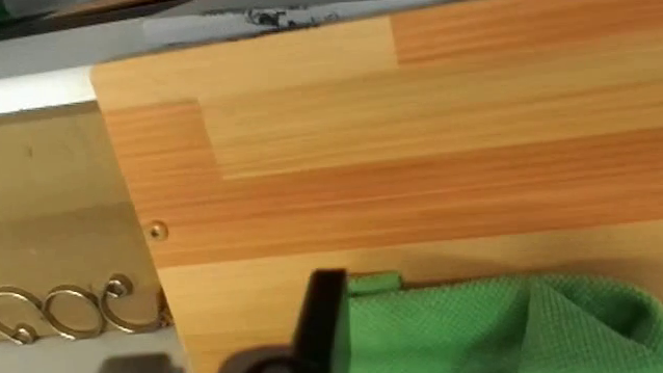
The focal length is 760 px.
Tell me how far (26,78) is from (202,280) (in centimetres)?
11.0

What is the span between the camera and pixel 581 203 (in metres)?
0.242

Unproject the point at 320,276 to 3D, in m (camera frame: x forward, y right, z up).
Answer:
(0.150, -0.002, -0.018)

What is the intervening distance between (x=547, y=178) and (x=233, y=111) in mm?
107

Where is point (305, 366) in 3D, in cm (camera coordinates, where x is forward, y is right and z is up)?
(11.7, -0.4, -2.7)

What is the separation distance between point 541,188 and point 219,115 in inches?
4.35

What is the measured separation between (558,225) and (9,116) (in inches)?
11.05

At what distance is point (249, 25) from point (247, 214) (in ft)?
0.215

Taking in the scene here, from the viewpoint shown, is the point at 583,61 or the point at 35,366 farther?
the point at 35,366

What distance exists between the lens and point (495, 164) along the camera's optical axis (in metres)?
0.248

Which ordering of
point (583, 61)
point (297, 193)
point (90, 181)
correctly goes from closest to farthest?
point (583, 61)
point (297, 193)
point (90, 181)

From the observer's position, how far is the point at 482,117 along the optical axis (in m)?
0.244

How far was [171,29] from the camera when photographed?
268 mm

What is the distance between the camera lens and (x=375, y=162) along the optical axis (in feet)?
0.840

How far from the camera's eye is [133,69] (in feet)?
0.873

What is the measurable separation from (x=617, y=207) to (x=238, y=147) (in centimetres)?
12.9

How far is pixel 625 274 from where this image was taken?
248 millimetres

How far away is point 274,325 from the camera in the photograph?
29.2 cm

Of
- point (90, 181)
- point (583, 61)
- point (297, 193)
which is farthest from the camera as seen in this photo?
point (90, 181)

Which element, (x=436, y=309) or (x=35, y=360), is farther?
(x=35, y=360)

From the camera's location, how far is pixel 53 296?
44.6cm

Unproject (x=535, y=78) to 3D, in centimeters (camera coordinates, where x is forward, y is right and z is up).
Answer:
(23.3, 6.4, 3.4)
